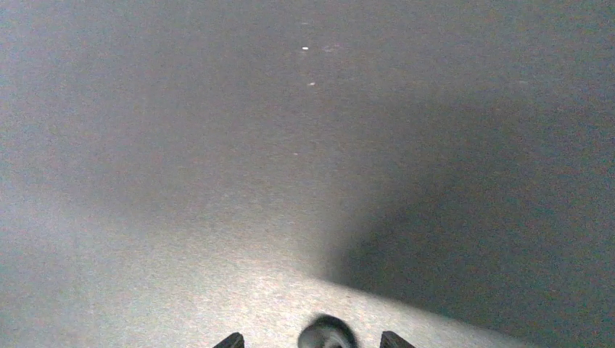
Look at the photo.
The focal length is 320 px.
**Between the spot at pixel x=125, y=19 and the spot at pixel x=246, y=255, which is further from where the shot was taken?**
the spot at pixel x=125, y=19

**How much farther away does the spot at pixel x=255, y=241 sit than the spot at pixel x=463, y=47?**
around 1.2 inches

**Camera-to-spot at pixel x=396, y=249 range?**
around 5.2 inches

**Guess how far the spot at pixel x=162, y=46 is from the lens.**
around 7.3 inches

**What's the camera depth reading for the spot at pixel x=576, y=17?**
around 4.4 inches

